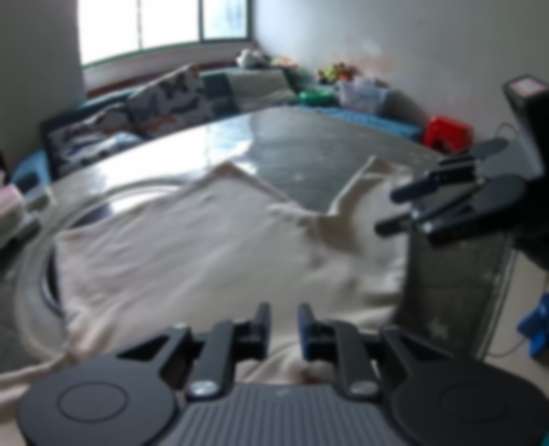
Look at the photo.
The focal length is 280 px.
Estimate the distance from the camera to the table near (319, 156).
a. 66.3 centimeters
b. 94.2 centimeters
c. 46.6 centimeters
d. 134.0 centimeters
c
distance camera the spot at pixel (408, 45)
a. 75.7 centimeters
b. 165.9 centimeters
b
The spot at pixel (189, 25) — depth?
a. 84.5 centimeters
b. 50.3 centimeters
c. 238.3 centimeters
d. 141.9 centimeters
c
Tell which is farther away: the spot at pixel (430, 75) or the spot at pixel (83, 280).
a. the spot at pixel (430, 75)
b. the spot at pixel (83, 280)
a
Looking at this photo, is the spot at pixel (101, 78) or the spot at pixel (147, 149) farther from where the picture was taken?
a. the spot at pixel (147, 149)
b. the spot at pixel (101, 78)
b
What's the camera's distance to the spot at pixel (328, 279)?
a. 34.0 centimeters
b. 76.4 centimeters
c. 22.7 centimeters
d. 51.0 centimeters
c
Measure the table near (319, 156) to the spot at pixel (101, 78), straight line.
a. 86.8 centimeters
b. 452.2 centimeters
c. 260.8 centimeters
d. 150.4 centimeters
c
